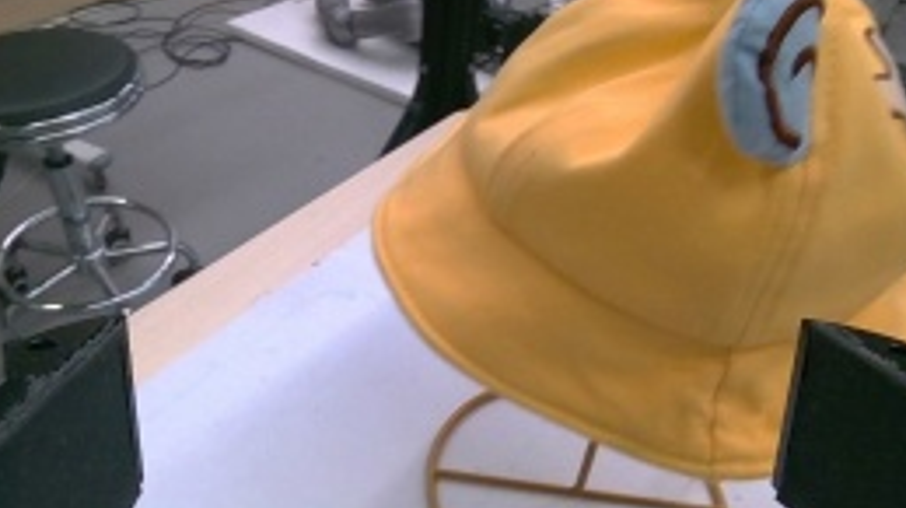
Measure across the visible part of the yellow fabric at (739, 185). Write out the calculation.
Actual size ≈ 14.7 cm
Edges: (471, 370), (895, 79)
Size in the image = √((895 - 471)² + (370 - 79)²) = 514 px
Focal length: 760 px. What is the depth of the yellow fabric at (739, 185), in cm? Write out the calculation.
Depth = focal length × actual size / size in the image = 760 × 14.7 / 514 = 21.7 cm
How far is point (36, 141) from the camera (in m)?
1.038
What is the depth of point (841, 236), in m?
0.203
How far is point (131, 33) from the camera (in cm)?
239.5
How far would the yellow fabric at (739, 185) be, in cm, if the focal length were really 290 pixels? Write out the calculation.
Depth = focal length × actual size / size in the image = 290 × 14.7 / 514 = 8.3 cm
